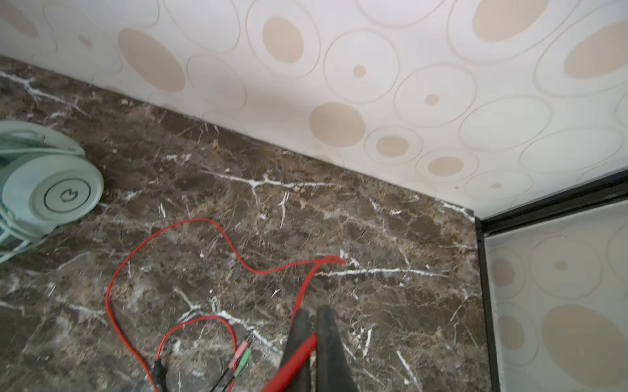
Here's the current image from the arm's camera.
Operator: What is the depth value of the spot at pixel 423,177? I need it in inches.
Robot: around 18.3 inches
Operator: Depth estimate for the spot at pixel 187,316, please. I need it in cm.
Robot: around 33.3 centimeters
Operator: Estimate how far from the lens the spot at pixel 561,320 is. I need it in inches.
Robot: around 14.7 inches
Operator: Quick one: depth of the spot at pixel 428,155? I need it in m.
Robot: around 0.409 meters
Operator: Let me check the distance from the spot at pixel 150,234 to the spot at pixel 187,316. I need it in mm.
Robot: around 139 millimeters
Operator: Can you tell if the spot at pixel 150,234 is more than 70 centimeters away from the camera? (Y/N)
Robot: N
